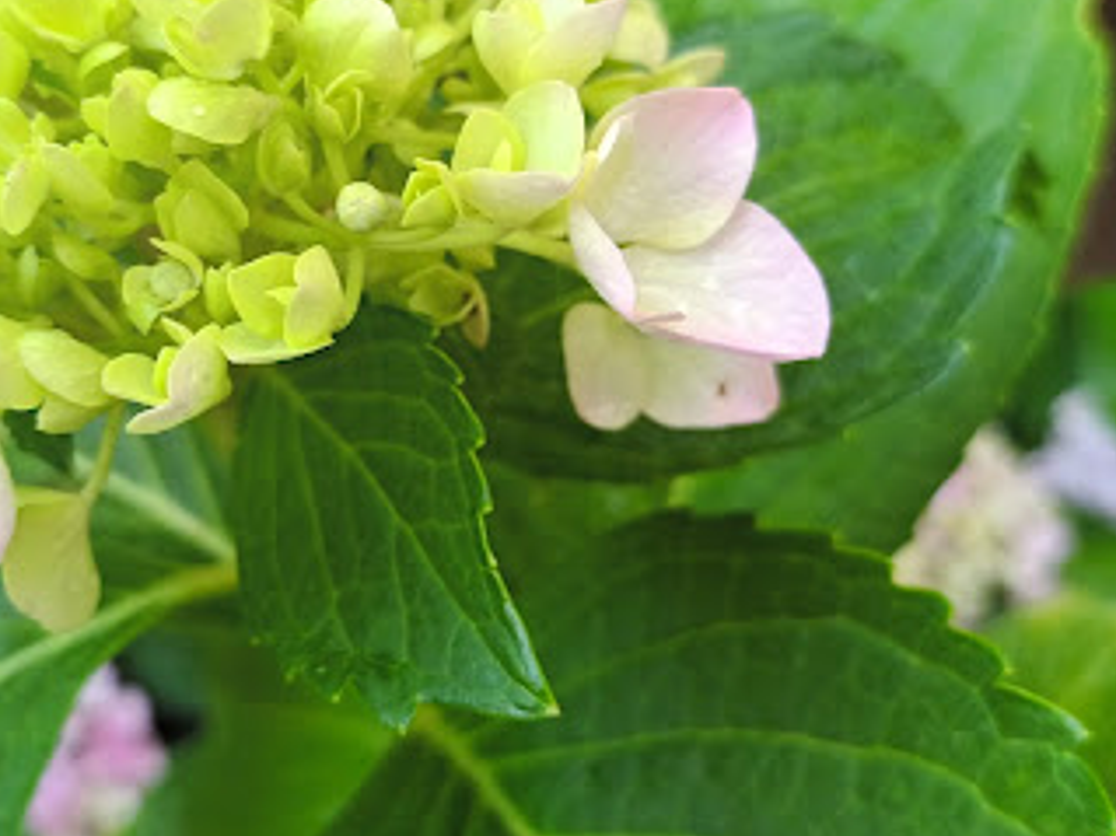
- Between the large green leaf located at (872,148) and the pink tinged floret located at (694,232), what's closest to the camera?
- The pink tinged floret
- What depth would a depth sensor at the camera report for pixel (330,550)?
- 232 mm
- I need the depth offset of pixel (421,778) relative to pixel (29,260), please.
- 38 mm
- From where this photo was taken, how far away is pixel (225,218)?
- 226 mm
